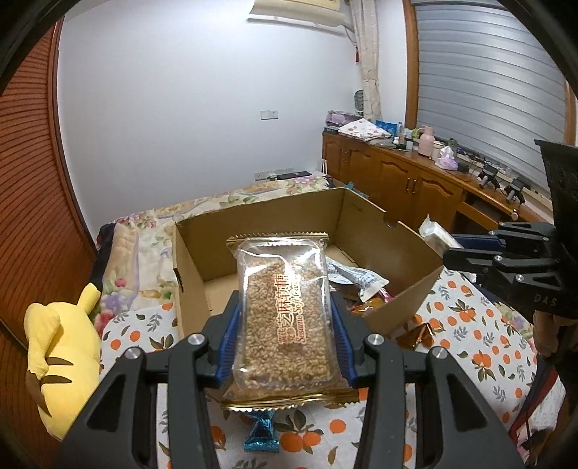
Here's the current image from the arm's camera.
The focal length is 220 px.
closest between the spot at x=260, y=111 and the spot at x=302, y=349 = spot at x=302, y=349
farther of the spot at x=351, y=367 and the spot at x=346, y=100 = spot at x=346, y=100
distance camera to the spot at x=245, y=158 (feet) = 6.5
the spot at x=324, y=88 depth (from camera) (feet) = 6.1
